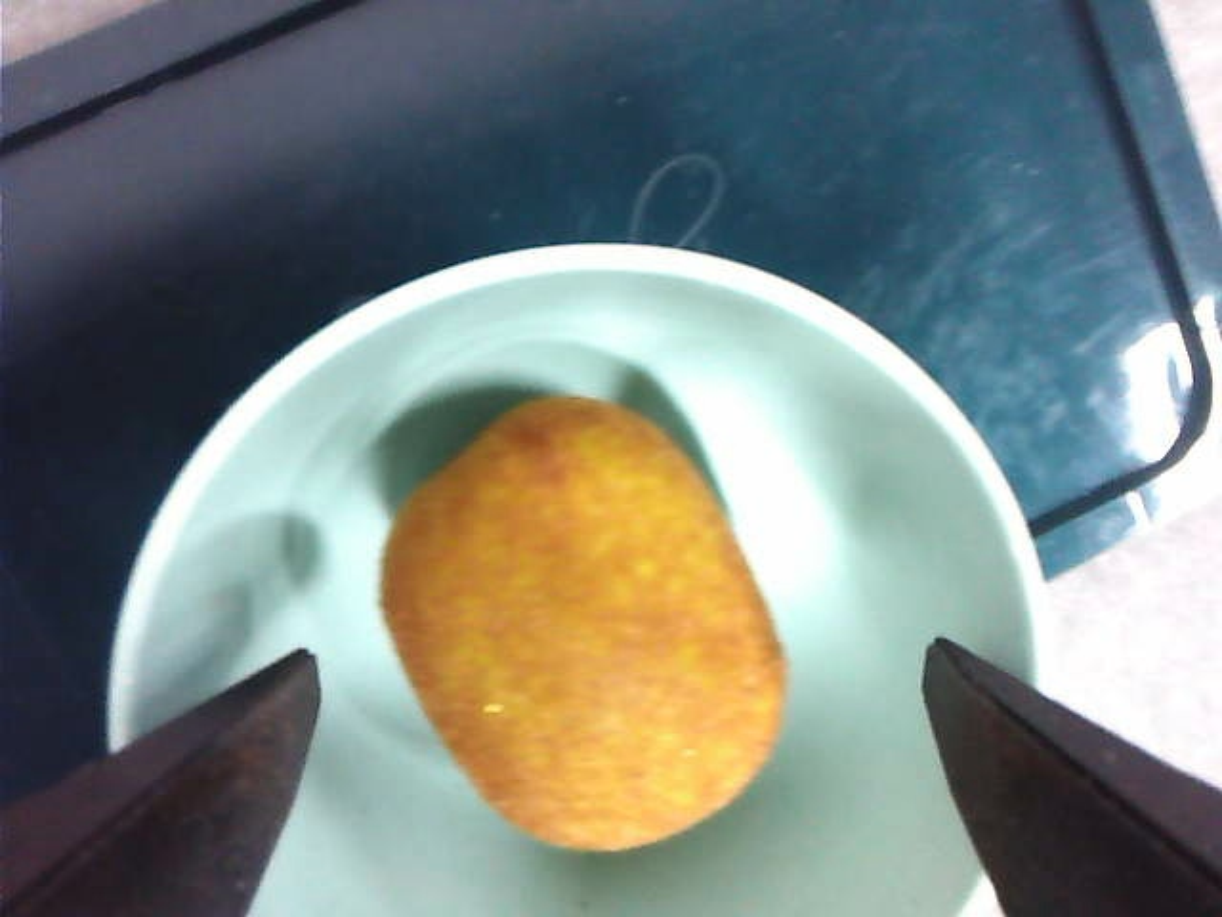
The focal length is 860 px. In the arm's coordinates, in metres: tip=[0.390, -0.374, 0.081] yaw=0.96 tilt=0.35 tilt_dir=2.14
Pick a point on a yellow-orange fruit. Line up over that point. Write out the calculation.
Yellow-orange fruit: at (583, 619)
Where the gripper would land: (631, 665)
Gap right in the picture ≈ -0.007 m
Gap up in the picture ≈ 0.006 m
Picture right, in the arm's axes = (cos(yaw), sin(yaw)) = (cos(0.96), sin(0.96)) = (0.574, 0.819)
Picture up, in the arm's axes = (-sin(yaw), cos(yaw)) = (-0.819, 0.574)
Move = gap right × picture right + gap up × picture up = -0.007 × (0.574, 0.819) + 0.006 × (-0.819, 0.574) = (-0.009, -0.002) m
Target = tip + move = (0.390, -0.374) + (-0.009, -0.002) = (0.381, -0.376) m
Length of the move = √((-0.009)² + (-0.002)²) = 0.009 m
Already lined up (within 0.02 m)? 0.009 < 0.02, so yes
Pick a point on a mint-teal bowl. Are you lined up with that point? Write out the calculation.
Mint-teal bowl: at (898, 480)
Where the gripper would land: (631, 665)
Gap right in the picture ≈ 0.042 m
Gap up in the picture ≈ 0.025 m
Picture right, in the arm's axes = (cos(yaw), sin(yaw)) = (cos(0.96), sin(0.96)) = (0.574, 0.819)
Picture up, in the arm's axes = (-sin(yaw), cos(yaw)) = (-0.819, 0.574)
Move = gap right × picture right + gap up × picture up = 0.042 × (0.574, 0.819) + 0.025 × (-0.819, 0.574) = (0.004, 0.049) m
Target = tip + move = (0.390, -0.374) + (0.004, 0.049) = (0.394, -0.325) m
Length of the move = √(0.004² + 0.049²) = 0.049 m
Lined up (within 0.02 m)? 0.049 ≥ 0.02, so no
